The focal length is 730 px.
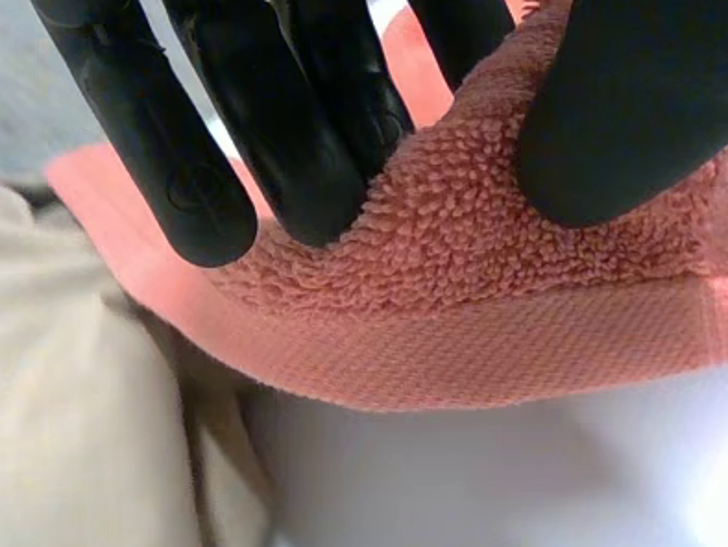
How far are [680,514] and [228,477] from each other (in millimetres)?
139

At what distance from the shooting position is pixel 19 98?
0.62 metres

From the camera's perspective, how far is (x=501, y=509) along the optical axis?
8.59 inches

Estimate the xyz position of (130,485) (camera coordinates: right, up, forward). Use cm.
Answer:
(-6.2, -5.7, 19.9)

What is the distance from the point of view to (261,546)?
0.24 meters

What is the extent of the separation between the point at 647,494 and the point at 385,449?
0.09 meters

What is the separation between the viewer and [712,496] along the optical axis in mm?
198

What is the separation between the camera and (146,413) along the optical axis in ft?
0.70

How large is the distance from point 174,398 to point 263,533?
0.06 meters

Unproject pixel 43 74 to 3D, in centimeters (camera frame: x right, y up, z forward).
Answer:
(-27.1, 16.9, 62.2)

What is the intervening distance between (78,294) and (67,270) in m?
0.01

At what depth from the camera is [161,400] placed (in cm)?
21.9

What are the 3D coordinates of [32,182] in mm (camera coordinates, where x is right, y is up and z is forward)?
(-163, 45, 365)

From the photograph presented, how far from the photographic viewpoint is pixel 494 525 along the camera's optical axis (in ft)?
0.71

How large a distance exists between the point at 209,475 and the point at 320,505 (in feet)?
0.13

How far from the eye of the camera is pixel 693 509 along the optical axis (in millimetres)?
198

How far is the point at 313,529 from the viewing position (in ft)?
0.79
